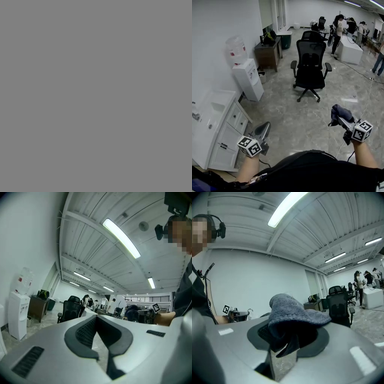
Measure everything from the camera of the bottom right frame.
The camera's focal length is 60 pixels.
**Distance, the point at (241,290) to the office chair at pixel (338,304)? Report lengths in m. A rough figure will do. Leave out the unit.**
2.4

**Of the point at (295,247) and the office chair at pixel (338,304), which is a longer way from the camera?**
point at (295,247)

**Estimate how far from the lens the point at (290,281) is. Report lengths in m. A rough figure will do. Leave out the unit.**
2.3

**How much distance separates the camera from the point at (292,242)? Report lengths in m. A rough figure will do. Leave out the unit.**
1.7

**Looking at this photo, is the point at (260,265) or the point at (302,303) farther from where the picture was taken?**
point at (302,303)

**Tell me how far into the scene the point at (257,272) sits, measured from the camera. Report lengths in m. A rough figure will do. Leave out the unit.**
1.6

